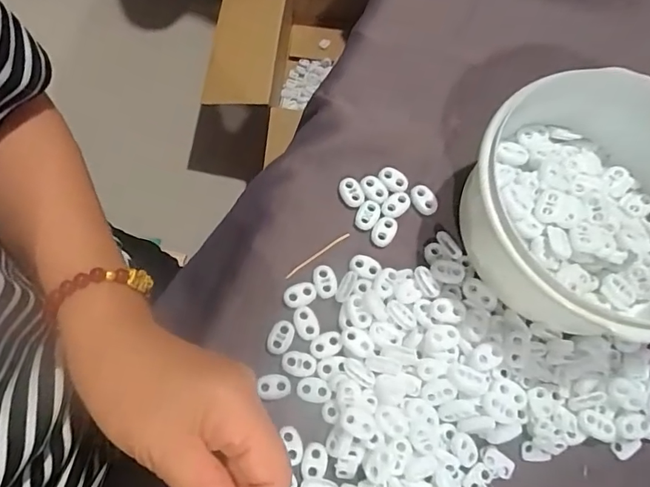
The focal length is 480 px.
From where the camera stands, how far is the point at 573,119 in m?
0.342

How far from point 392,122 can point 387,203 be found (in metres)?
0.068

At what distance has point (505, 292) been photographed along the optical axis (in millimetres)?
324

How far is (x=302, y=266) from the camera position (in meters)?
0.331

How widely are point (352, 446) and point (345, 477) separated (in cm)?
1.9

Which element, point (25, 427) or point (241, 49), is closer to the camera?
point (25, 427)

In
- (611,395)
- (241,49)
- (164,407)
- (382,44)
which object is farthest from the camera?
(241,49)

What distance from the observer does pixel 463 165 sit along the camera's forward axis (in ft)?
1.195

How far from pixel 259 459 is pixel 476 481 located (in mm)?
152

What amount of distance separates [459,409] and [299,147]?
0.207 m

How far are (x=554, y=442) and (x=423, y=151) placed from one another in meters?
0.209

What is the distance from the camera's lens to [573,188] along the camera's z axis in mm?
323

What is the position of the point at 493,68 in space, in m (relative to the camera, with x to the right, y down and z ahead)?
(0.134, -0.140, 0.398)

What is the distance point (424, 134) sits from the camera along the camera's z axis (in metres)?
0.371

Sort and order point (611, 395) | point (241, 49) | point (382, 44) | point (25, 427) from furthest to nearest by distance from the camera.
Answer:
point (241, 49), point (382, 44), point (611, 395), point (25, 427)

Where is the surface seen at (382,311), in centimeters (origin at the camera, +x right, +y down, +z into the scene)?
(3.7, 4.4, 31.7)

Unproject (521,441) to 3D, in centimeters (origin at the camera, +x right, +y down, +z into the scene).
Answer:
(12.1, 12.3, 31.0)

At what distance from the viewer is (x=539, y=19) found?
1.333 feet

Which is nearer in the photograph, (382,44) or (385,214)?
(385,214)

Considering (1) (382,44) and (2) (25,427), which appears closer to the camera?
(2) (25,427)

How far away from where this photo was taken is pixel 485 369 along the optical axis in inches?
11.97

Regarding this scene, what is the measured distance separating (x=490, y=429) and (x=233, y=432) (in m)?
0.167

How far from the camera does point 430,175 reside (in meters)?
0.361
